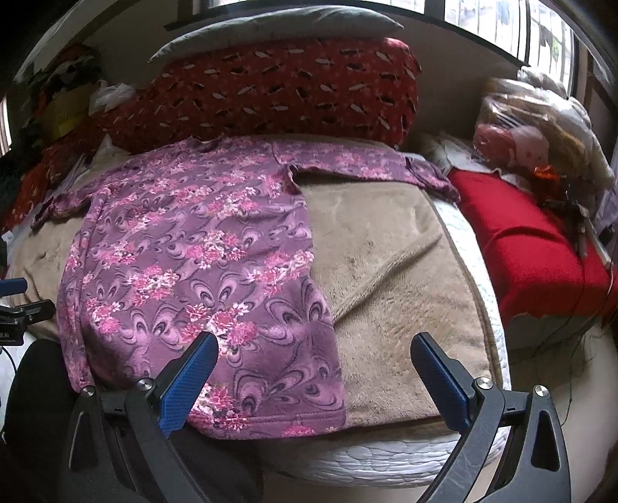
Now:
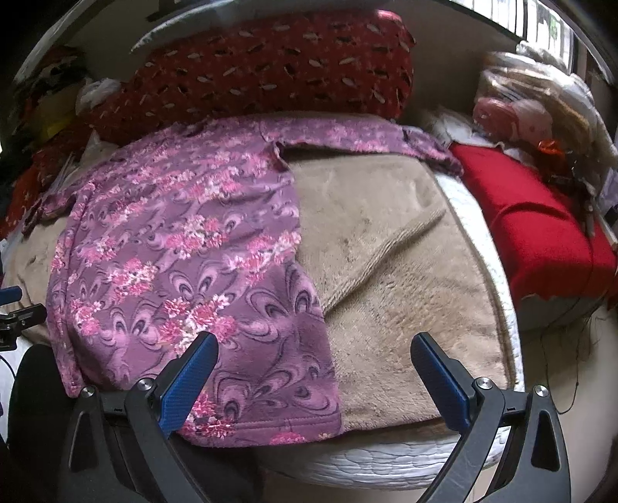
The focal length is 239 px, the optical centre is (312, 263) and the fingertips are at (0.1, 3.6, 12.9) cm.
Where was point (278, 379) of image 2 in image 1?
[291, 377]
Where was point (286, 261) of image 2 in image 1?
[301, 276]
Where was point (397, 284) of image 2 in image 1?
[396, 300]
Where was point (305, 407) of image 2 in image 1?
[315, 403]
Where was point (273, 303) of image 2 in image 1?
[290, 312]
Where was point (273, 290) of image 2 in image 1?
[290, 301]
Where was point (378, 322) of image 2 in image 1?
[379, 332]
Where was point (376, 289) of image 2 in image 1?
[377, 303]
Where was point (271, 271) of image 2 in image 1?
[288, 284]
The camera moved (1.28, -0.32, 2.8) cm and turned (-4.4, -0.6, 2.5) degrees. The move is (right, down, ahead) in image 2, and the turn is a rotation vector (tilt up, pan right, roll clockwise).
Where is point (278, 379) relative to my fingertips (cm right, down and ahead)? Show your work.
Match in image 1: (291, 377)
Lens distortion: small
With the camera's turn undone = (291, 377) rotated by (4.4, 0.6, -2.5) degrees = (299, 356)
Shift in y = 356 - 379 = -23 px
Pixels from centre = 356 - 263 = 93 px
Depth = (focal length * move down - pixels from centre * move ahead) / shift = (239 * (-0.32) - 93 * 2.8) / (-23) = (-76.48 - 260.4) / (-23) = -336.88 / (-23) = 14.6 cm
Right of the camera: about -2.3 cm
Down from the camera: about 7.8 cm
From the fingertips = (right, down, depth) - fingertips = (-2.3, 7.8, 14.6) - (0.1, 3.6, 12.9) = (-2.4, 4.2, 1.7) cm
Is that point where the fingertips would close? no
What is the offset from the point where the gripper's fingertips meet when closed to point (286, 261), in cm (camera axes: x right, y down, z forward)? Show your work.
Match in image 1: (301, 276)
Lens distortion: small
With the camera's turn undone = (301, 276) rotated by (4.4, 0.6, -2.5) degrees = (304, 258)
Shift in x = 304 - 286 = 18 px
Pixels from centre = 304 - 312 = -8 px
Depth = (focal length * move right - pixels from centre * move ahead) / shift = (239 * 1.28 - (-8) * 2.8) / 18 = (305.92 - (-22.4)) / 18 = 328.32 / 18 = 18.2 cm
Right of the camera = (x - centre x) * depth / focal length = (286 - 312) * 18.2 / 239 = -2.0 cm
Down from the camera = (y - centre y) * depth / focal length = (261 - 263) * 18.2 / 239 = -0.2 cm
From the fingertips = (right, down, depth) - fingertips = (-2.0, -0.2, 18.2) - (0.1, 3.6, 12.9) = (-2.1, -3.8, 5.3) cm
Is that point where the fingertips would close? no
